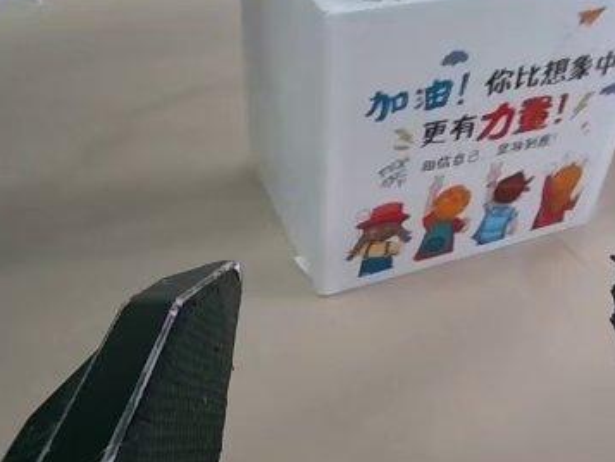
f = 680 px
1. I need to know if point (519, 43) is closer than 0.13 m to the camera.
[A] No [B] Yes
A
2. Is the gap between the camera and point (559, 268) smaller than 0.2 m?
[A] No [B] Yes
A
3. Compute the depth of point (319, 130) in camera coordinates.
[A] 0.065 m [B] 0.297 m [C] 0.139 m
B
4. Point (507, 243) vs point (576, 50): is the first one farther from the camera?
[A] No [B] Yes
B
5. Depth reading at point (381, 321)?
[A] 0.330 m [B] 0.967 m [C] 0.565 m
A
6. Can you tell how far point (507, 37) is from the camera?
[A] 0.186 m [B] 0.289 m
B
